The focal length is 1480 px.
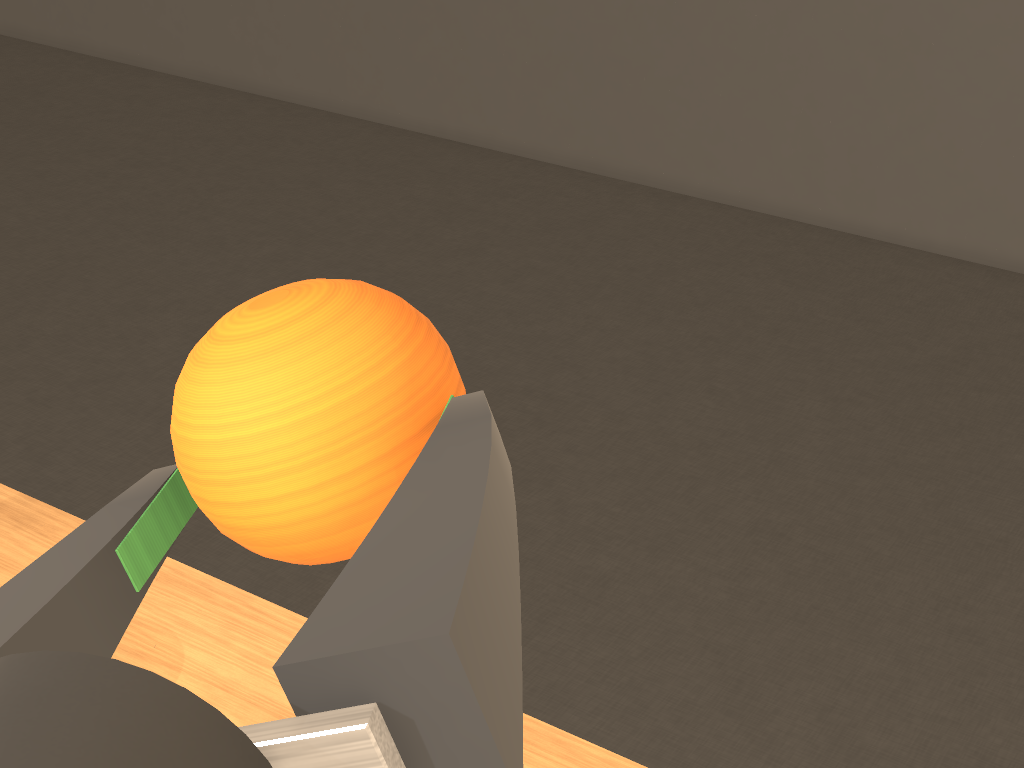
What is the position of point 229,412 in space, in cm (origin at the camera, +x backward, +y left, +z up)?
(-32.2, 6.2, -0.6)

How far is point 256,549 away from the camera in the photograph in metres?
0.34

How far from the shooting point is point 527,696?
206.4 cm

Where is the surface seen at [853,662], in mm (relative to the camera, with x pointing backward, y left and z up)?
(-2150, -497, -405)

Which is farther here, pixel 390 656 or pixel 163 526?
pixel 163 526

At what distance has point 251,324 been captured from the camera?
33.2 centimetres

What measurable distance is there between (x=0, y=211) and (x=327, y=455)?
3708mm

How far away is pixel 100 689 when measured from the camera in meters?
0.22

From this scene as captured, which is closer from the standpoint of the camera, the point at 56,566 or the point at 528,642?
the point at 56,566

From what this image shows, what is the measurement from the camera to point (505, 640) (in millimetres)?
256

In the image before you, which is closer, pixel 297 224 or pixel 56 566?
pixel 56 566

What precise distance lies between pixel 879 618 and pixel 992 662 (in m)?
0.18

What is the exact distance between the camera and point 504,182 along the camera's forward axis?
160.17 inches

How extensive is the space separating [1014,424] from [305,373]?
2.71 meters

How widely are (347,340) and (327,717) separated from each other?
114mm

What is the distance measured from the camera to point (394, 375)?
32.6cm

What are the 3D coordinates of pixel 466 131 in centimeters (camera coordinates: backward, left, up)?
(-436.7, 13.4, 74.6)

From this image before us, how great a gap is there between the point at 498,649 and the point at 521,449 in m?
2.46

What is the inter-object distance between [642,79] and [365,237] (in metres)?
0.89

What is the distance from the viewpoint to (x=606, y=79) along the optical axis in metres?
4.02

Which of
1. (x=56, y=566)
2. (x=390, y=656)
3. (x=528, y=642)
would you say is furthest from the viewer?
(x=528, y=642)

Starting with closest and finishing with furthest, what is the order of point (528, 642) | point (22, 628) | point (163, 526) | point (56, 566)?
point (22, 628) < point (56, 566) < point (163, 526) < point (528, 642)

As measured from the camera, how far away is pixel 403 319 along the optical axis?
338 millimetres
